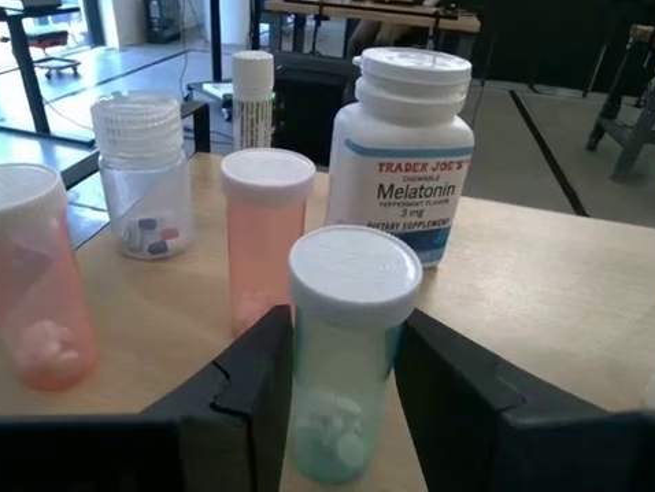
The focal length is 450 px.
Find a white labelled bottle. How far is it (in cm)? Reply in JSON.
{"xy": [406, 141], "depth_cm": 15.3}
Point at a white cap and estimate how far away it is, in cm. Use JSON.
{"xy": [355, 265], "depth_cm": 8.8}
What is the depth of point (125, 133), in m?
0.157
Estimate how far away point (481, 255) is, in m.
0.208
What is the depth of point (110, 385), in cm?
13.3
